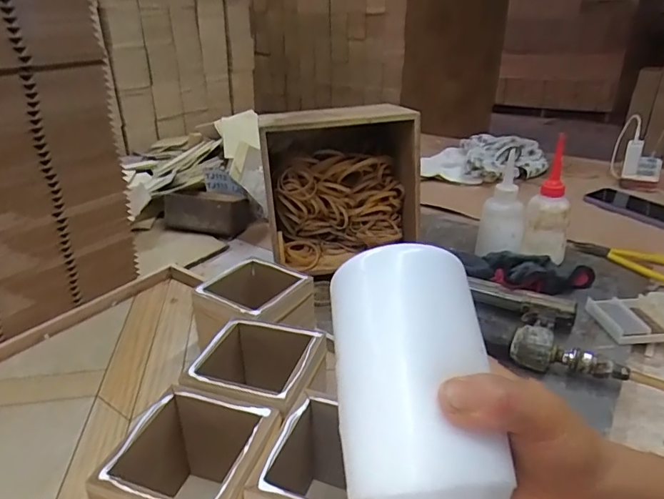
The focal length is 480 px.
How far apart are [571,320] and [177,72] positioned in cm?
111.7

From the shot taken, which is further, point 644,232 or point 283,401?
point 644,232

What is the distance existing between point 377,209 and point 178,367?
1.072 ft

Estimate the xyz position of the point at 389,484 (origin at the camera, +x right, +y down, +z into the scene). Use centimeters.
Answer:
(2.2, 9.0, 18.4)

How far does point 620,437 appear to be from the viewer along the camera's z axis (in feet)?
1.41

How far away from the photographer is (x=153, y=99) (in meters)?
1.20

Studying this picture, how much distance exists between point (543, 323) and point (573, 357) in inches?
2.04

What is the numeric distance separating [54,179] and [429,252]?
0.45 meters

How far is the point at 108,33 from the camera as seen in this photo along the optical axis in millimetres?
1056

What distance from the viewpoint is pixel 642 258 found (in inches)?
27.27

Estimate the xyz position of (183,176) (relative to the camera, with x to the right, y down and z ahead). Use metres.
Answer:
(-0.266, -0.131, 0.850)

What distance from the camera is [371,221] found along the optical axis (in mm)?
661

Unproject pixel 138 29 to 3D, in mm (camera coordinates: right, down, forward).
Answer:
(-450, -510, 1107)

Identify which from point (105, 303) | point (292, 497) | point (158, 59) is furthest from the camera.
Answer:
point (158, 59)

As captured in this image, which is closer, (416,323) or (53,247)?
(416,323)

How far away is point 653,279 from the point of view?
24.94 inches

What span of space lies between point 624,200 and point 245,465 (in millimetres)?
915

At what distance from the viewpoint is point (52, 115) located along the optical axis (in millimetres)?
486

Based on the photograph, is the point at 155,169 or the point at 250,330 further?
the point at 155,169

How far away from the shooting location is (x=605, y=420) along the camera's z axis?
1.398 feet

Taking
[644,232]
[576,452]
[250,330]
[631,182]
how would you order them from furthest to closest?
[631,182] → [644,232] → [250,330] → [576,452]

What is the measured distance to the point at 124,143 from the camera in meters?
1.18

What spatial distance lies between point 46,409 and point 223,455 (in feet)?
0.67
